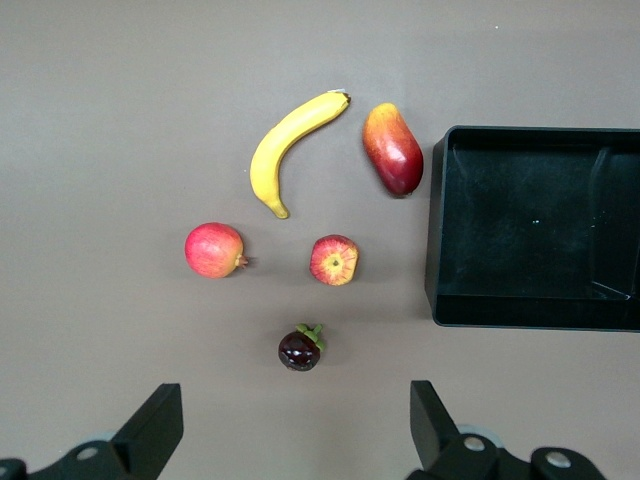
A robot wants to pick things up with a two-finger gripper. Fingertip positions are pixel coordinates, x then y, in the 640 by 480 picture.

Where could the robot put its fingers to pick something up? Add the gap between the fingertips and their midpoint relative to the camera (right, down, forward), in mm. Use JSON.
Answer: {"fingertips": [[262, 130], [300, 152]], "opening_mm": 59, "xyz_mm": [-57, -142, 535]}

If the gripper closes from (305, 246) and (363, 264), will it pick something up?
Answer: Yes

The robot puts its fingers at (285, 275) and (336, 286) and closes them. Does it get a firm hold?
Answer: No

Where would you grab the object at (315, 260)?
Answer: [[304, 254], [363, 260]]

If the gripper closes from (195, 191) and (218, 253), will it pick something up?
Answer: No

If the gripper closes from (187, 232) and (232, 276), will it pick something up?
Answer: Yes

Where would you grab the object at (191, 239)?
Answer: [[197, 221], [233, 276]]

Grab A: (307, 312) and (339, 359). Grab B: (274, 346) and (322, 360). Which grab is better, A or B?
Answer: B

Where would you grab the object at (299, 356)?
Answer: [[274, 340], [329, 352]]

